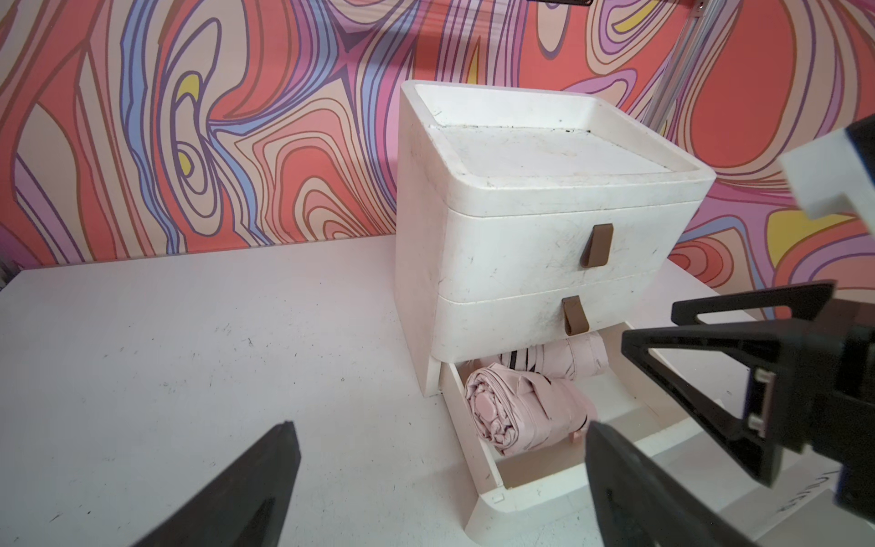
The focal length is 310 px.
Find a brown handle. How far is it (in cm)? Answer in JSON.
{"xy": [575, 317], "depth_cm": 29.5}
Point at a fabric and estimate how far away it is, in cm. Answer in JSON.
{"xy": [527, 409], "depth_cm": 27.8}
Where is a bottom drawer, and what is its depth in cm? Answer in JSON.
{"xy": [533, 487], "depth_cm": 22.8}
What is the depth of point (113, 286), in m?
0.43
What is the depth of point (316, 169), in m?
0.54
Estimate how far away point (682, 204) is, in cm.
27.4
